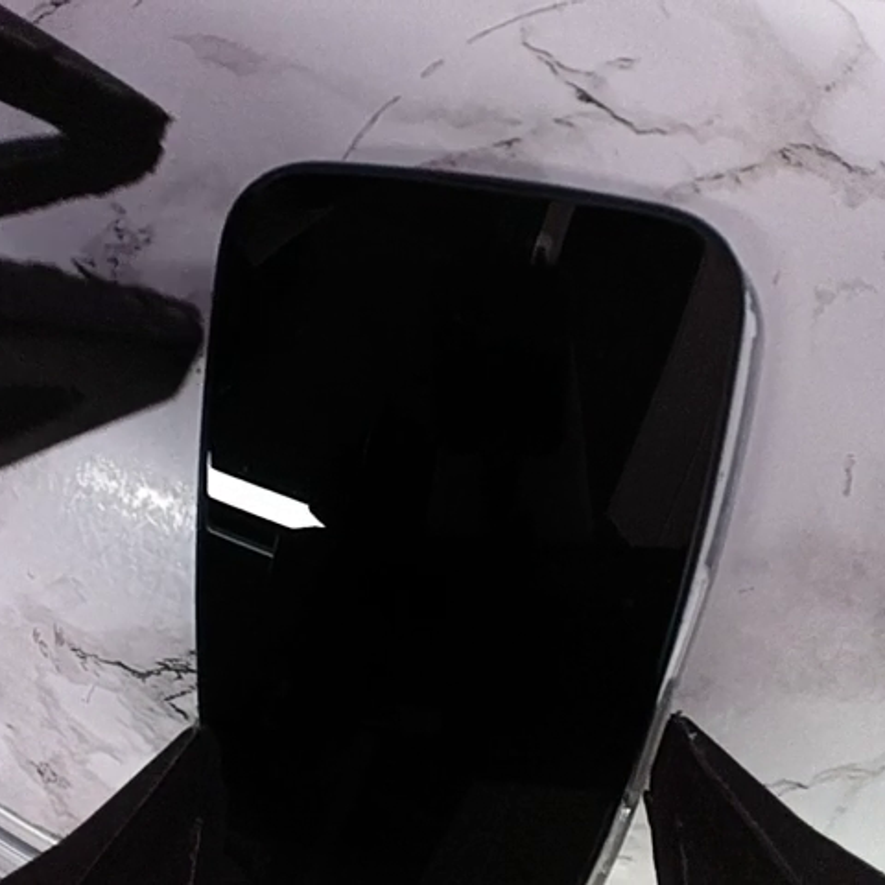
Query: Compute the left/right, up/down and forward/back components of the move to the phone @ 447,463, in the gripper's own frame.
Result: 1mm to the right, 47mm up, 13mm forward
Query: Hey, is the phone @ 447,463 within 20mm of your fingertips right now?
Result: nope
